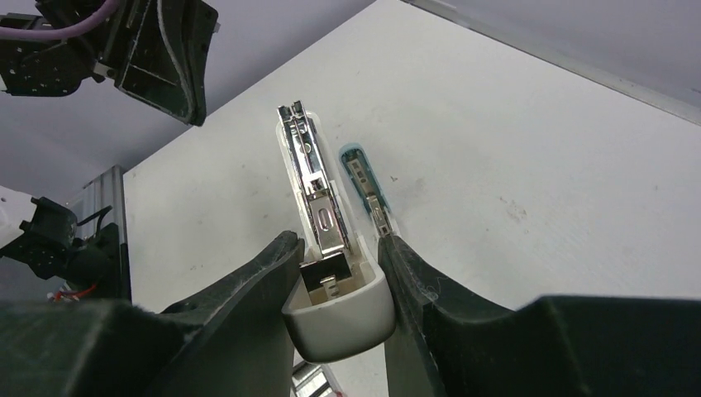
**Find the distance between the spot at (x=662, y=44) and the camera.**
Approximately 40.1 centimetres

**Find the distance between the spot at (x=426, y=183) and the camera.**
Approximately 46.6 centimetres

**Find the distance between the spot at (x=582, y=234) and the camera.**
Approximately 36.0 centimetres

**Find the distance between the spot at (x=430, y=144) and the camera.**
Approximately 50.2 centimetres

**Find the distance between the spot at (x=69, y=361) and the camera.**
Approximately 3.0 centimetres

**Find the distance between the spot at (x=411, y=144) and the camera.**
Approximately 51.5 centimetres

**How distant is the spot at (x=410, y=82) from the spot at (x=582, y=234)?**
Approximately 35.5 centimetres

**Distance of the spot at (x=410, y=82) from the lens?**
Approximately 59.6 centimetres

